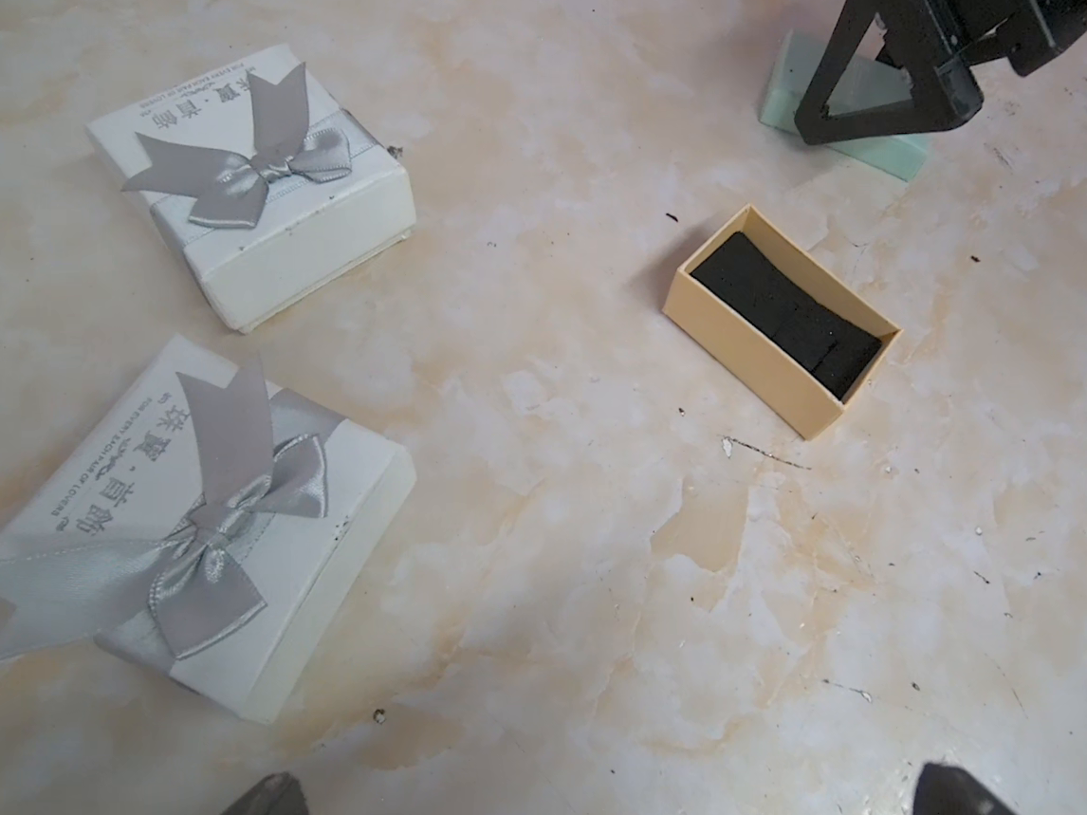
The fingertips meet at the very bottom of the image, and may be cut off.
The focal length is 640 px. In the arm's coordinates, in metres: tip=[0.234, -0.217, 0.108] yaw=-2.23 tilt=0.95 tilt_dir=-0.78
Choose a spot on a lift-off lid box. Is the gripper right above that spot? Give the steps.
Lift-off lid box: at (787, 321)
Going straight down, the gripper lands at: (551, 804)
Error right in the image ≈ 0.086 m
Error up in the image ≈ 0.157 m
Image right, in the arm's axes = (cos(yaw), sin(yaw)) = (cos(-2.23), sin(-2.23)) = (-0.612, -0.790)
Image up, in the arm's axes = (-sin(yaw), cos(yaw)) = (0.790, -0.612)
Move = error right × image right + error up × image up = 0.086 × (-0.612, -0.790) + 0.157 × (0.790, -0.612) = (0.071, -0.164) m
Goal = tip + move = (0.234, -0.217) + (0.071, -0.164) = (0.305, -0.381) m
Length of the move = √(0.071² + (-0.164)²) = 0.179 m
Lined up (within 0.02 m)? 0.179 ≥ 0.02, so no
